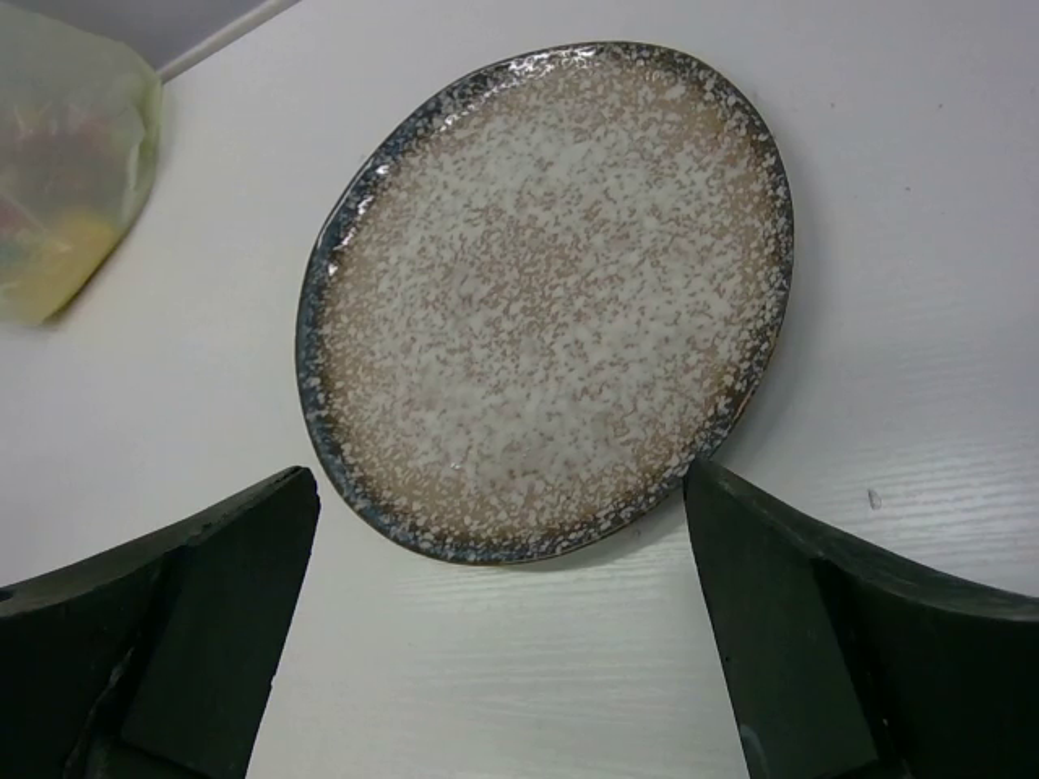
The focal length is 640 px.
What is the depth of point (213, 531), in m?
0.101
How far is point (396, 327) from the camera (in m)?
0.357
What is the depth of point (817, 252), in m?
0.265
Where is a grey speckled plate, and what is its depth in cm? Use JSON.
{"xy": [543, 304], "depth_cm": 31.7}
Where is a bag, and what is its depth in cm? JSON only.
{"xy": [81, 101], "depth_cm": 51.4}
